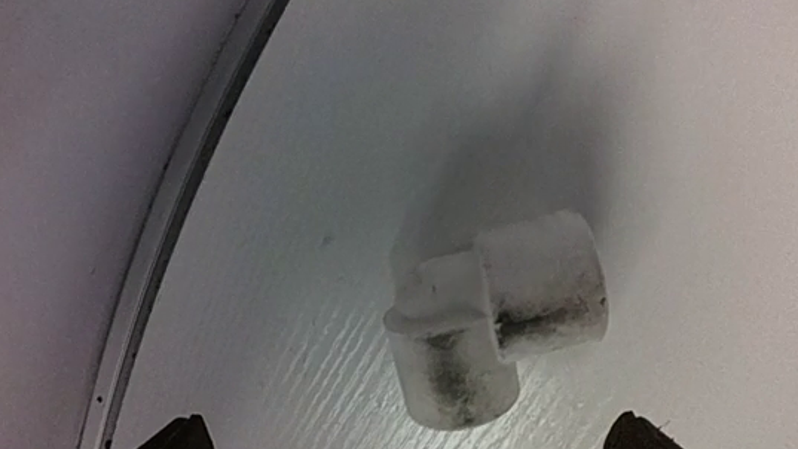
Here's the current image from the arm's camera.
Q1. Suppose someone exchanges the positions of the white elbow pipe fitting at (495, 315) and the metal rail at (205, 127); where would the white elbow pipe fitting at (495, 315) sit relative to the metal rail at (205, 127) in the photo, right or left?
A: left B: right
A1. A

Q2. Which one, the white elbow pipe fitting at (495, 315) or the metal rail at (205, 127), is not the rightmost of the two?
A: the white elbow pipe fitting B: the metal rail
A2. B

